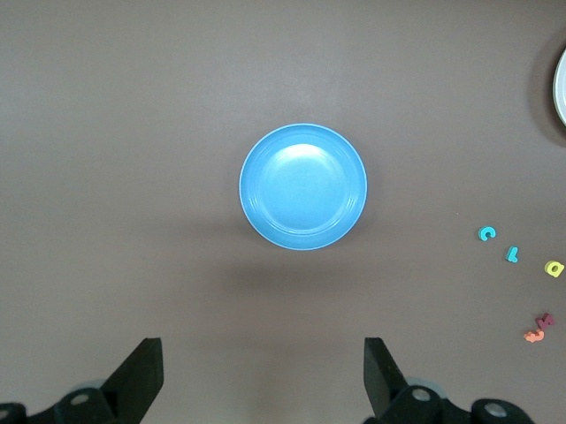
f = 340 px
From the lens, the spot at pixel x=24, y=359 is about 61 centimeters away.
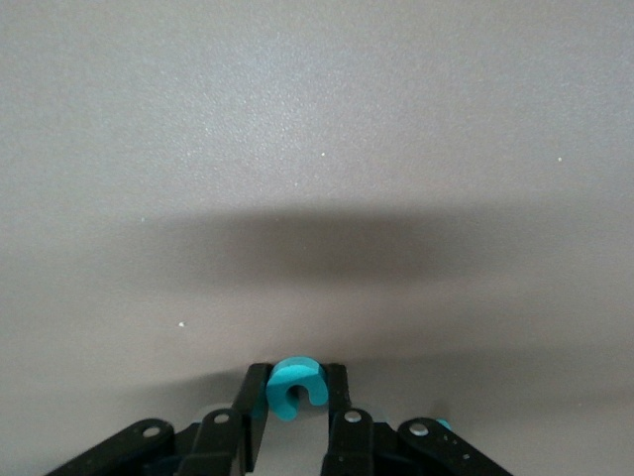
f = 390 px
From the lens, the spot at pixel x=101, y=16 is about 13 centimeters away.
